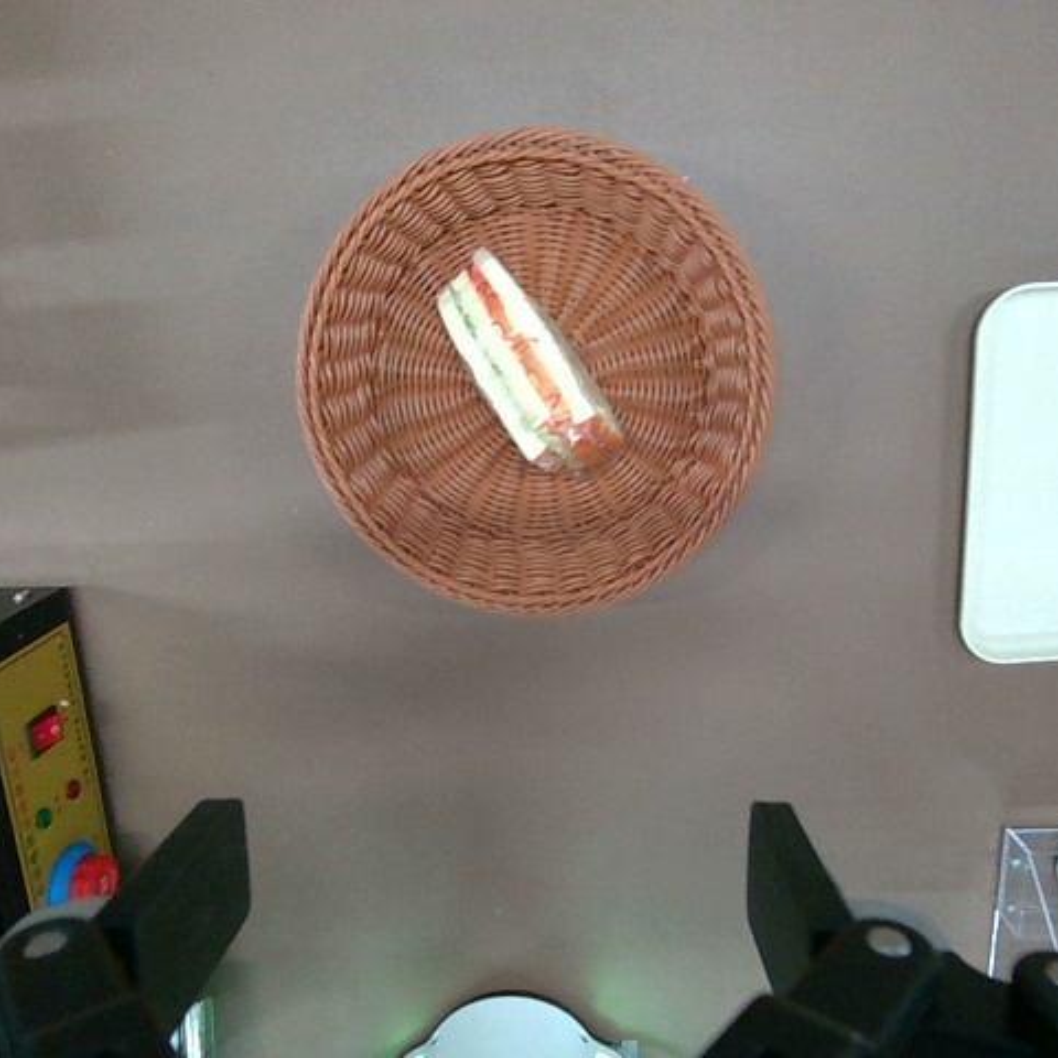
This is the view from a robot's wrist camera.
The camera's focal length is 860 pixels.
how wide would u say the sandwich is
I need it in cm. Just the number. 5.4
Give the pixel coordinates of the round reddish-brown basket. (386, 463)
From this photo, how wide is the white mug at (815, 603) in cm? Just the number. No white mug visible
